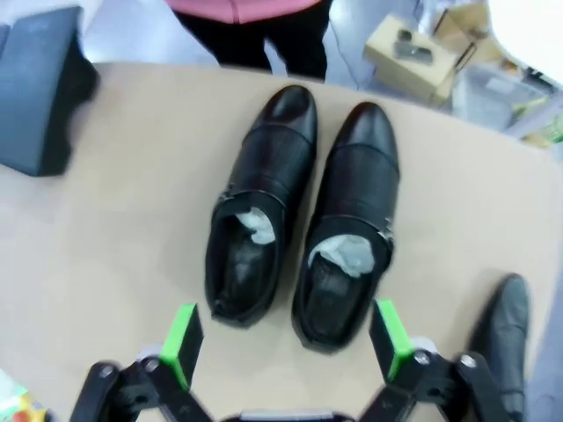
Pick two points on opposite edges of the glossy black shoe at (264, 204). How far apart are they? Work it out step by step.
Physical size ≈ 7.1 cm
Endpoints: (223, 192), (296, 214)
Size in pixels = √((296 − 223)² + (214 − 192)²) = 76 px
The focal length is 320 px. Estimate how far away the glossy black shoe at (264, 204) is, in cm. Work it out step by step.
Distance from the camera = focal length × physical size / size in pixels = 320 × 7.1 / 76 = 29.9 cm
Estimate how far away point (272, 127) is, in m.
0.329
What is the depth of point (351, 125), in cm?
33.4
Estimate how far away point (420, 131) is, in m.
0.361
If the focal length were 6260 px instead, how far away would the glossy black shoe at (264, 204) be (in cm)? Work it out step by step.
Distance from the camera = focal length × physical size / size in pixels = 6260 × 7.1 / 76 = 584.8 cm
